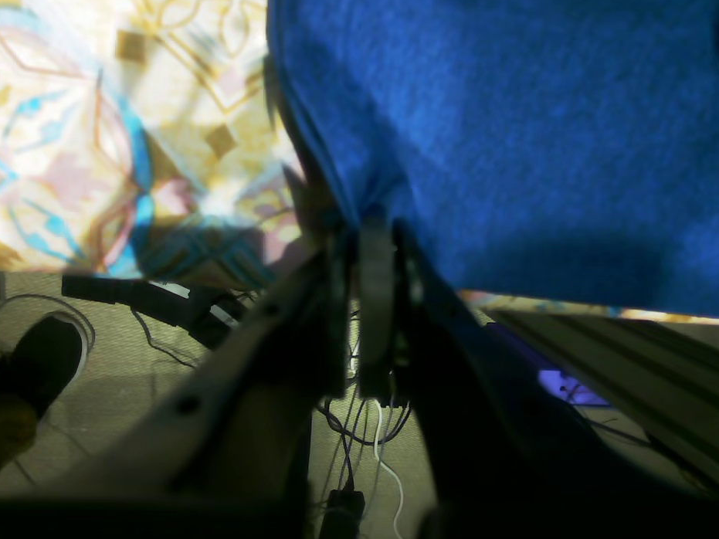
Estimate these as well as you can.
The T-shirt at (564,145) lies at roughly 14.4 centimeters from the camera.
The point at (269,118) lies at roughly 12.7 centimeters from the camera.
The point at (552,144) lies at roughly 14.3 centimeters from the camera.
The point at (171,36) lies at roughly 11.9 centimeters from the camera.
The point at (225,360) lies at roughly 7.3 centimeters from the camera.
The point at (409,88) lies at roughly 13.2 centimeters from the camera.
As far as I can tell, the point at (627,395) is 31.2 centimeters from the camera.
The 3D distance between the point at (409,88) and the T-shirt at (564,145) comes to 5.8 centimeters.
